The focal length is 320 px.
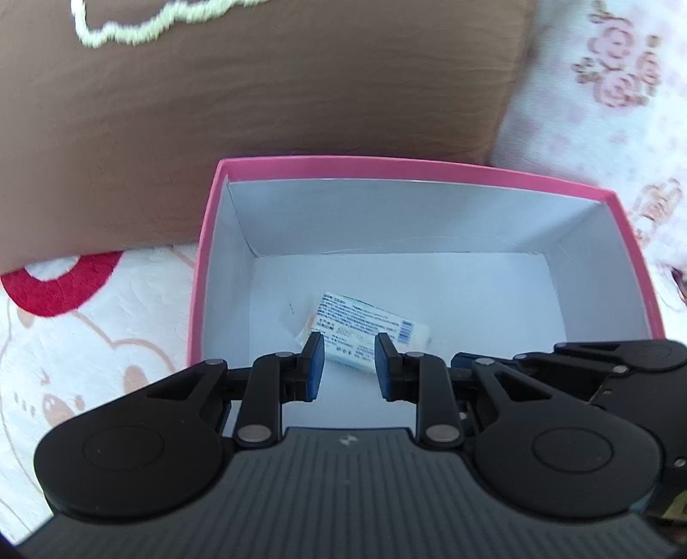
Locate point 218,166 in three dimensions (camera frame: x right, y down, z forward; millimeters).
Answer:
(-65, -50, 148)

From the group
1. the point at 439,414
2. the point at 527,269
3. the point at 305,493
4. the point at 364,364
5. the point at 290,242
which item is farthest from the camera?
the point at 527,269

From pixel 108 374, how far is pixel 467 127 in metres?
0.31

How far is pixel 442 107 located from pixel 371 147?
0.05 meters

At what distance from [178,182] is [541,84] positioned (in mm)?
253

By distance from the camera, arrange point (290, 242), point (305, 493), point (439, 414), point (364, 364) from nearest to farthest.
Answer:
1. point (305, 493)
2. point (439, 414)
3. point (364, 364)
4. point (290, 242)

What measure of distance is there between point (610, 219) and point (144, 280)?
1.245ft

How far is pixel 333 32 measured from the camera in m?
0.12

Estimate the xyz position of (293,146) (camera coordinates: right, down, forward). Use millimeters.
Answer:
(-28, -62, 160)

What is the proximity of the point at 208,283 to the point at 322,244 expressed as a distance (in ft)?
0.38

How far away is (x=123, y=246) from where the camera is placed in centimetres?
21.8

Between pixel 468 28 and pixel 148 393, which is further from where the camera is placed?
pixel 468 28

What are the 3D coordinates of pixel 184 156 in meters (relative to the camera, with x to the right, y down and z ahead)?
(-0.090, -0.060, 0.156)

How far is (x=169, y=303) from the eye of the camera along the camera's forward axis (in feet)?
0.72

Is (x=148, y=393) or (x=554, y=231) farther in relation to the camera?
(x=554, y=231)

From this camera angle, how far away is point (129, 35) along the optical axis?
0.10m

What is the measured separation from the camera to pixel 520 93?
187mm

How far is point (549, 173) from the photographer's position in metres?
0.20

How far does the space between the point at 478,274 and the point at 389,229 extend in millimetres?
96

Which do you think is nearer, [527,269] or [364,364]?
[364,364]

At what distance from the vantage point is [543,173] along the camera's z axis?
8.14 inches

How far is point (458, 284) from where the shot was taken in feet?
0.84

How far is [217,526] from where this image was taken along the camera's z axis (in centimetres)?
3.5
